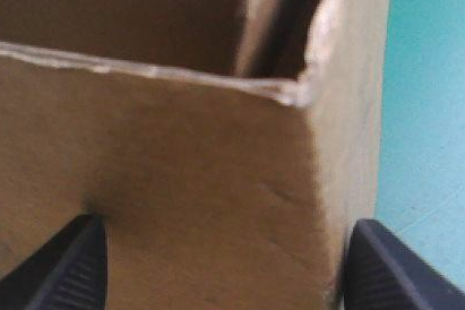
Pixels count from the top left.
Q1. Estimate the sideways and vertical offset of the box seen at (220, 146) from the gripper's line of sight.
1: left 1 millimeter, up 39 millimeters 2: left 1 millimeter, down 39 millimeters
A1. 1: left 1 millimeter, up 39 millimeters

